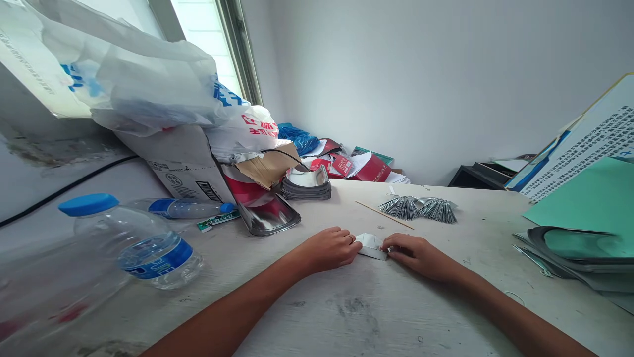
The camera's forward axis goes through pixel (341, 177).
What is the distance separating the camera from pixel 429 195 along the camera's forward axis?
1.841ft

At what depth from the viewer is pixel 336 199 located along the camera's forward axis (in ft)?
1.677

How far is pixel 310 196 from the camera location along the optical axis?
491 mm

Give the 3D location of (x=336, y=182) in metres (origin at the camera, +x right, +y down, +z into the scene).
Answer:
(-0.019, 0.028, 0.629)

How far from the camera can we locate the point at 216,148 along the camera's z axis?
34.6 cm

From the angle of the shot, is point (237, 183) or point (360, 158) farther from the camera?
point (360, 158)

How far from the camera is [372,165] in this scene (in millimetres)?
1028

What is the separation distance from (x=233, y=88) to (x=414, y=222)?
3.457ft

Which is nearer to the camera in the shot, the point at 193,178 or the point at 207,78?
the point at 207,78

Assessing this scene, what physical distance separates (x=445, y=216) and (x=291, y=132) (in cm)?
97.3

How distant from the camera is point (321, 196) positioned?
0.495m

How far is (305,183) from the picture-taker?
44.3cm

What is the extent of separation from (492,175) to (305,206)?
1.209 m

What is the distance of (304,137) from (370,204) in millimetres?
745

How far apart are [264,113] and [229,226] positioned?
0.455 meters

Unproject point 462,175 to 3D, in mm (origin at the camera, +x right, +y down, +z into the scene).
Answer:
(916, -21, 1181)

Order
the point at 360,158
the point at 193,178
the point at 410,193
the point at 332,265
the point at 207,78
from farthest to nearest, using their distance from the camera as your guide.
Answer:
1. the point at 360,158
2. the point at 410,193
3. the point at 193,178
4. the point at 207,78
5. the point at 332,265

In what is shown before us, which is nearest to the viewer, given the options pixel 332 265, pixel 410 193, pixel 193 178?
pixel 332 265

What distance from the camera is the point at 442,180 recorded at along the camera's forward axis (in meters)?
1.264

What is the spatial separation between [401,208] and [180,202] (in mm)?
589

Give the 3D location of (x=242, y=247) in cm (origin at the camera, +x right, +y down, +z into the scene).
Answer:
(-20.6, 19.3, 32.6)

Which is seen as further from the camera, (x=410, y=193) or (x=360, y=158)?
(x=360, y=158)

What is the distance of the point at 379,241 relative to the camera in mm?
361
